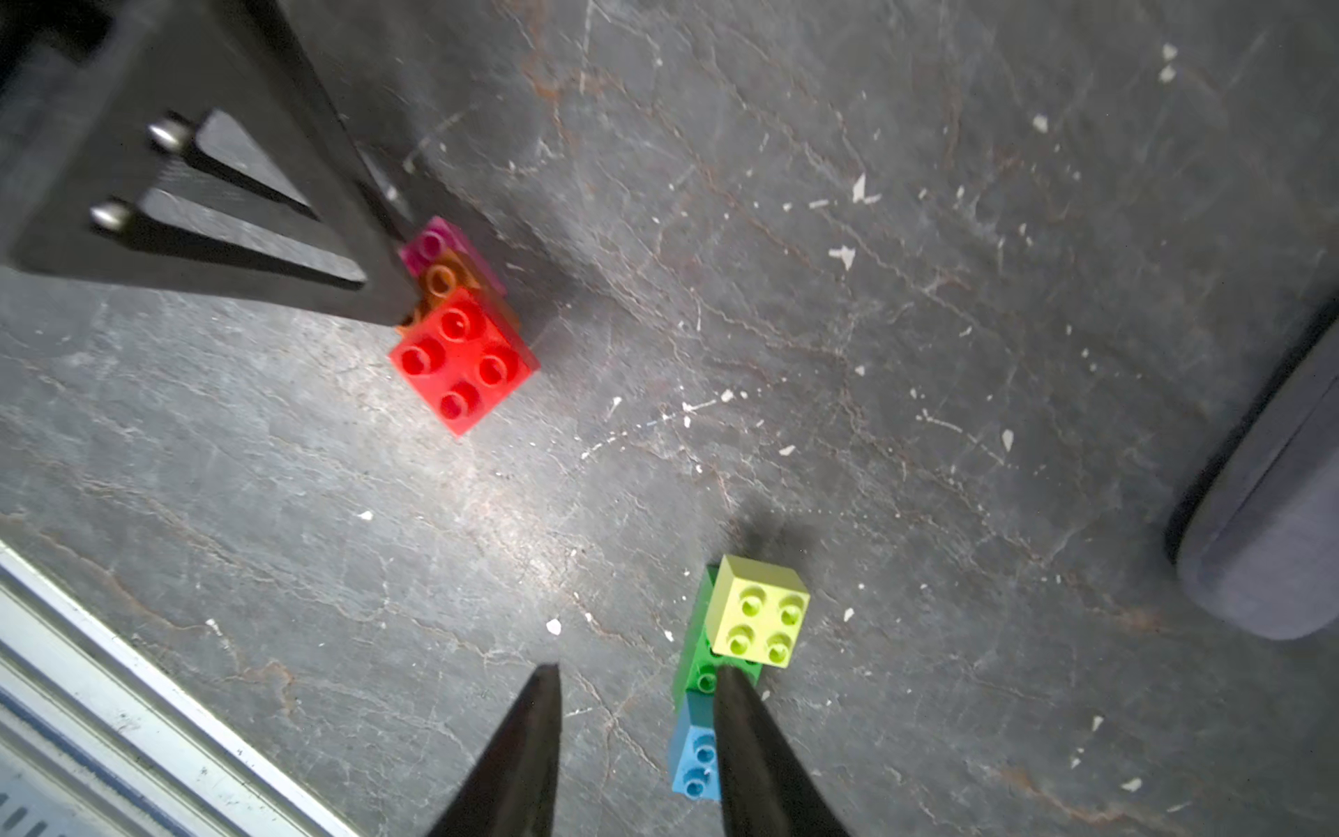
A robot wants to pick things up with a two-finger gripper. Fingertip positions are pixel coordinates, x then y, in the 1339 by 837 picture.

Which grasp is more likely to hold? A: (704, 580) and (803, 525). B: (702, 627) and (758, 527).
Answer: B

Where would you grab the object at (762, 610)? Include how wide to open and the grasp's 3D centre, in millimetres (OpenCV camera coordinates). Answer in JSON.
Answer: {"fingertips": [[668, 570], [812, 608]], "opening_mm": 69, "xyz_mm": [43, 71, 211]}

